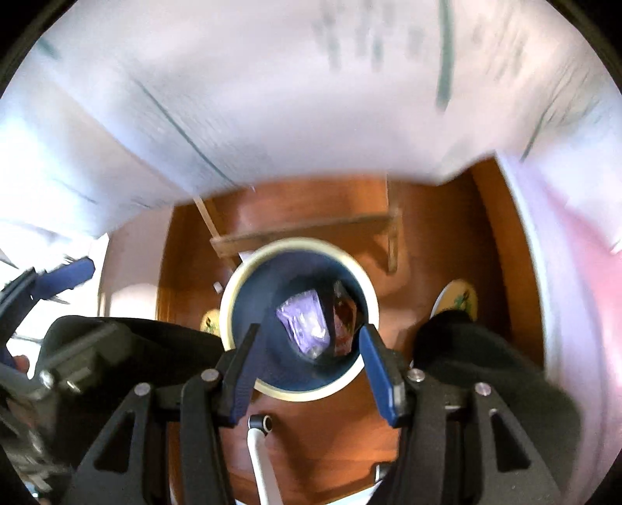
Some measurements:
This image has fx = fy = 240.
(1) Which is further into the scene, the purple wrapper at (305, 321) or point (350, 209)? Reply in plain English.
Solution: Point (350, 209) sits farther back.
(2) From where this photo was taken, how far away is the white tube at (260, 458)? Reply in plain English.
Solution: Close to 0.410 m.
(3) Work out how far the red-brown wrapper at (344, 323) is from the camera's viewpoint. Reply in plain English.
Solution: Close to 0.455 m.
